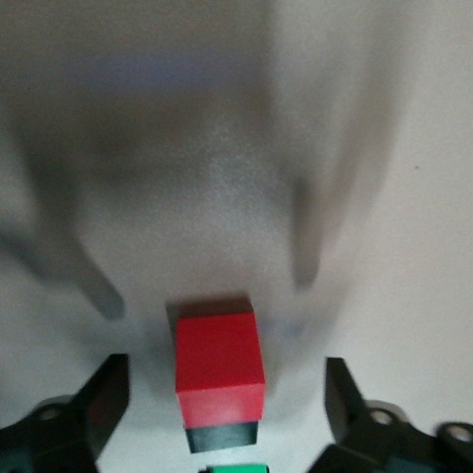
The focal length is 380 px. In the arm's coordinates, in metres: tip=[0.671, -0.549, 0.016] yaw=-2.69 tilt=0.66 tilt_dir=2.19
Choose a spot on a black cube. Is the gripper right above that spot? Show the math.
Black cube: pixel (225, 434)
Where the gripper would land: (227, 385)
Gap right in the image ≈ -0.003 m
Gap up in the image ≈ -0.013 m
Image right, in the arm's axes = (cos(yaw), sin(yaw)) = (cos(-2.69), sin(-2.69)) = (-0.900, -0.436)
Image up, in the arm's axes = (-sin(yaw), cos(yaw)) = (0.436, -0.900)
Move = gap right × image right + gap up × image up = -0.003 × (-0.900, -0.436) + (-0.013) × (0.436, -0.900) = (-0.003, 0.013) m
Goal = tip + move = (0.671, -0.549) + (-0.003, 0.013) = (0.668, -0.536) m
Distance to move = √((-0.003)² + 0.013²) = 0.013 m
Lined up (within 0.02 m)? 0.013 < 0.02, so yes
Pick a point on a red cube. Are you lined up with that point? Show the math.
Red cube: pixel (217, 367)
Where the gripper would land: (227, 385)
Gap right in the image ≈ -0.003 m
Gap up in the image ≈ 0.026 m
Image right, in the arm's axes = (cos(yaw), sin(yaw)) = (cos(-2.69), sin(-2.69)) = (-0.900, -0.436)
Image up, in the arm's axes = (-sin(yaw), cos(yaw)) = (0.436, -0.900)
Move = gap right × image right + gap up × image up = -0.003 × (-0.900, -0.436) + 0.026 × (0.436, -0.900) = (0.014, -0.022) m
Goal = tip + move = (0.671, -0.549) + (0.014, -0.022) = (0.685, -0.571) m
Distance to move = √(0.014² + (-0.022)²) = 0.026 m
Lined up (within 0.02 m)? 0.026 ≥ 0.02, so no
